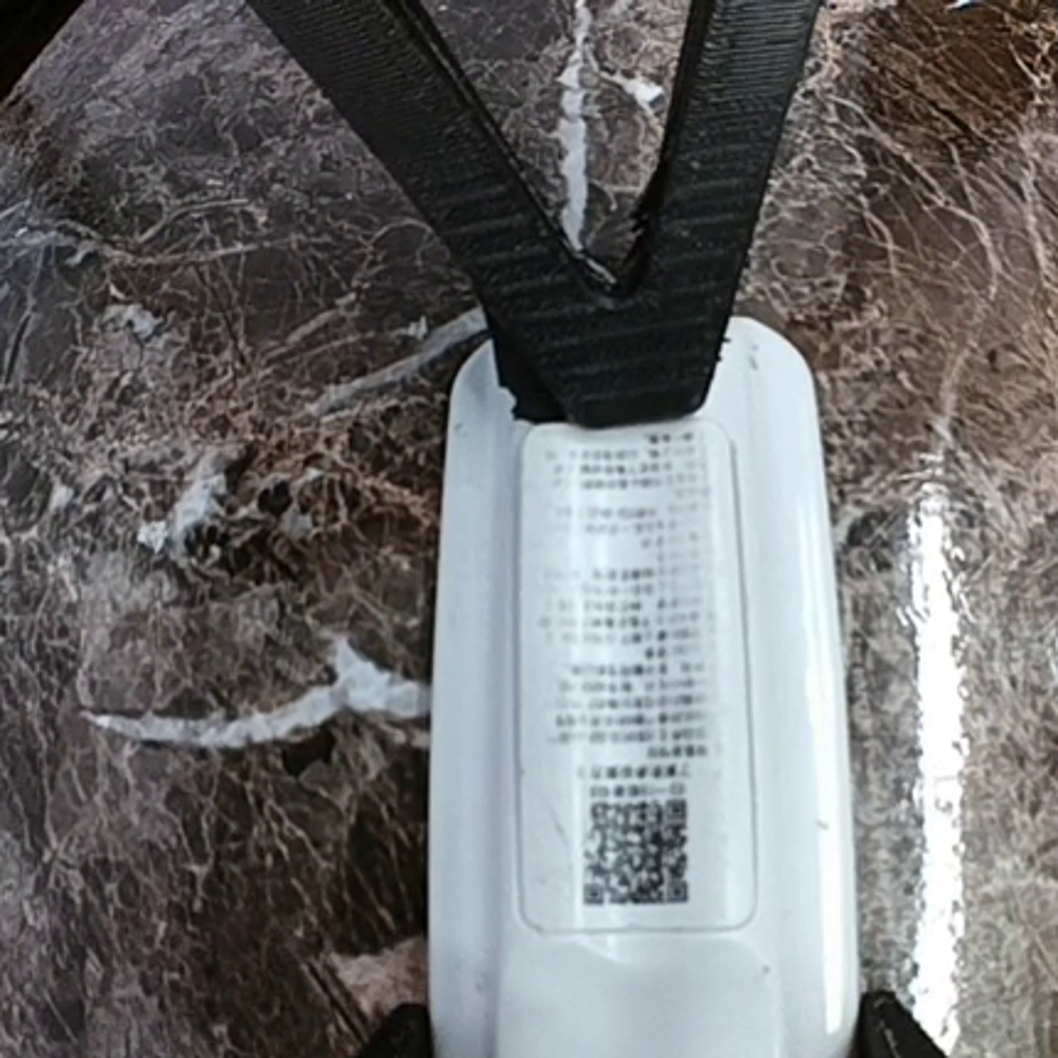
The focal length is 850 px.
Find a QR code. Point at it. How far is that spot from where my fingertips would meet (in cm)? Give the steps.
Where the fingertips would meet: at (646, 1040), depth ≈ 9.2 cm
QR code: at (638, 862), depth ≈ 8.3 cm
Ahead = object depth - fingertip depth = 8.3 - 9.2 = -0.9 cm
Right of the fingertips ≈ -0.1 cm
Down from the fingertips ≈ -2.7 cm
Straight-line distance = sqrt(ahead^2 + right^2 + down^2) = sqrt((-0.9)^2 + (-0.1)^2 + (-2.7)^2) = 2.8 cm
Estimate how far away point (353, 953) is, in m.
0.101
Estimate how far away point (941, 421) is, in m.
0.121
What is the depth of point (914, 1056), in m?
0.074
